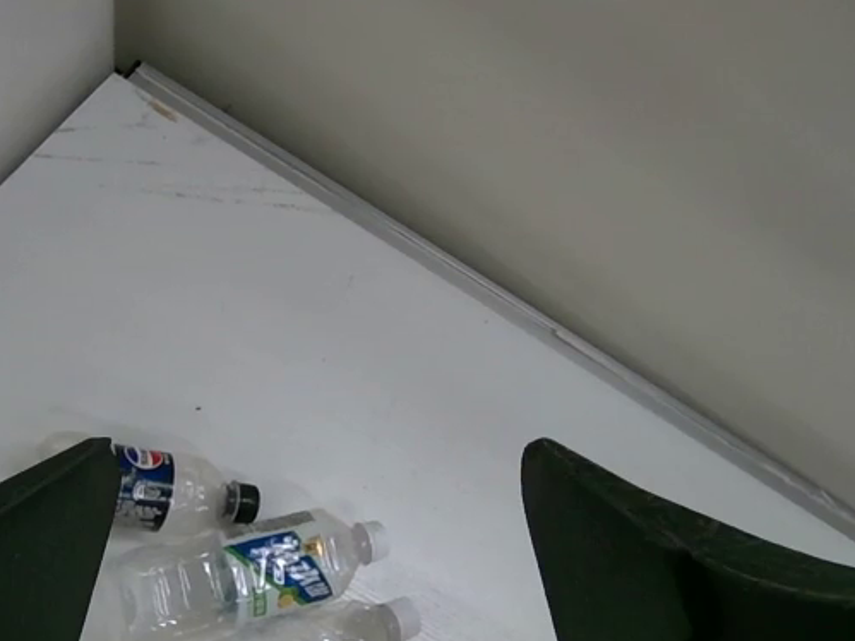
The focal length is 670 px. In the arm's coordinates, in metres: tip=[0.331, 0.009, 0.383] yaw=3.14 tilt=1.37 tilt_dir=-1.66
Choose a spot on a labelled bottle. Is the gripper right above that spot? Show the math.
Labelled bottle: pixel (177, 496)
Spot straight below the gripper: (128, 628)
Offset right in the picture ≈ 0.016 m
Offset up in the picture ≈ 0.082 m
Picture right, in the arm's axes = (cos(yaw), sin(yaw)) = (cos(3.14), sin(3.14)) = (-1.000, 0.002)
Picture up, in the arm's axes = (-sin(yaw), cos(yaw)) = (-0.002, -1.000)
Move = offset right * picture right + offset up * picture up = 0.016 * (-1.000, 0.002) + 0.082 * (-0.002, -1.000) = (-0.016, -0.082) m
Target = tip + move = (0.331, 0.009) + (-0.016, -0.082) = (0.315, -0.073) m
Distance to move = sqrt((-0.016)^2 + (-0.082)^2) = 0.084 m
Lined up (within 0.02 m)? 0.084 >= 0.02, so no
